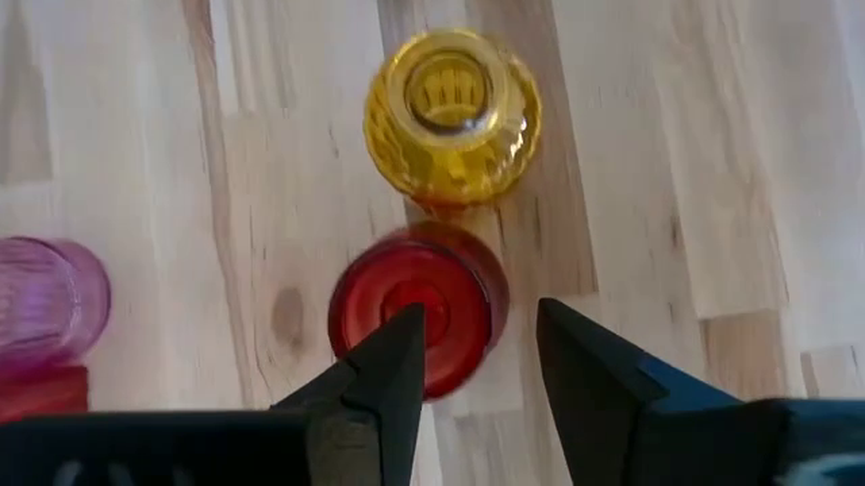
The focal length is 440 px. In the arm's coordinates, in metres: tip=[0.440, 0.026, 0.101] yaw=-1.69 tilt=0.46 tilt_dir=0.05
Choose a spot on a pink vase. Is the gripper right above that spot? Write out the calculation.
Pink vase: at (56, 294)
Spot straight below the gripper: (482, 311)
Offset right in the image ≈ -0.191 m
Offset up in the image ≈ 0.004 m
Image right, in the arm's axes = (cos(yaw), sin(yaw)) = (cos(-1.69), sin(-1.69)) = (-0.119, -0.993)
Image up, in the arm's axes = (-sin(yaw), cos(yaw)) = (0.993, -0.119)
Move = offset right · image right + offset up · image up = -0.191 · (-0.119, -0.993) + 0.004 · (0.993, -0.119) = (0.027, 0.189) m
New position = tip + move = (0.440, 0.026) + (0.027, 0.189) = (0.467, 0.215) m
Distance to move = √(0.027² + 0.189²) = 0.191 m
Lined up (within 0.02 m)? 0.191 ≥ 0.02, so no
